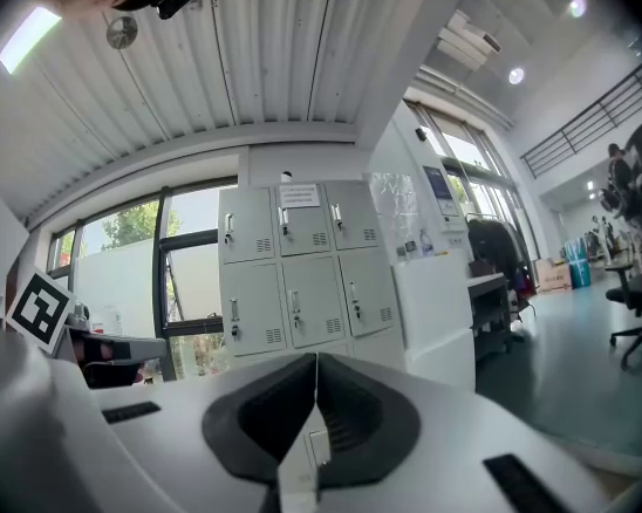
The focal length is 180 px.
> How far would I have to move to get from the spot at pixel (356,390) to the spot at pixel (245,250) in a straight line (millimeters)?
888 mm.
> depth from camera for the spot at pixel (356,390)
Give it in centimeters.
5.9 cm.
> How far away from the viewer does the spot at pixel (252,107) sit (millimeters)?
1323 mm.
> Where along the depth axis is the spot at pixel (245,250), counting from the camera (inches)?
33.4 in.
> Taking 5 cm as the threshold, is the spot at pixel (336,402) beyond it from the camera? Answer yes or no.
Yes.
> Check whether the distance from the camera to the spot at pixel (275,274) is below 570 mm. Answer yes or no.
No.
